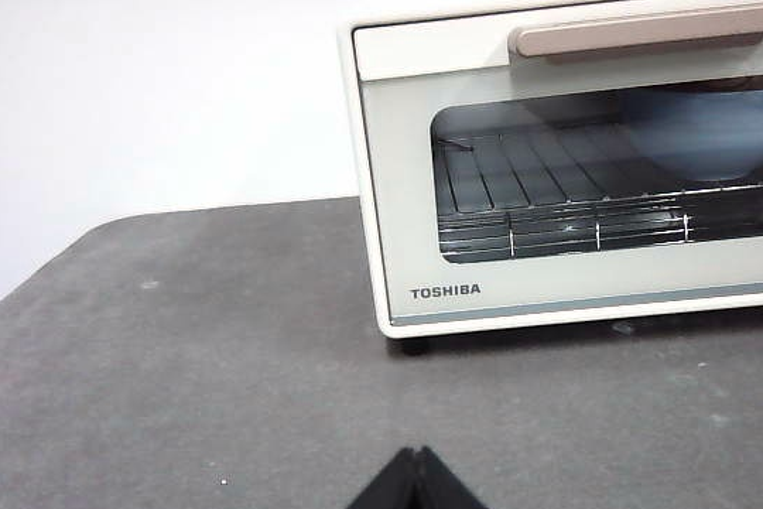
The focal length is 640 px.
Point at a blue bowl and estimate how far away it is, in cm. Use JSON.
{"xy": [710, 136], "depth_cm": 33.9}
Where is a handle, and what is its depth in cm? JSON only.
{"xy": [735, 23], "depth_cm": 28.5}
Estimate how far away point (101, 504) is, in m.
0.331
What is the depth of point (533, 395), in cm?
37.5
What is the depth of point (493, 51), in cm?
31.4
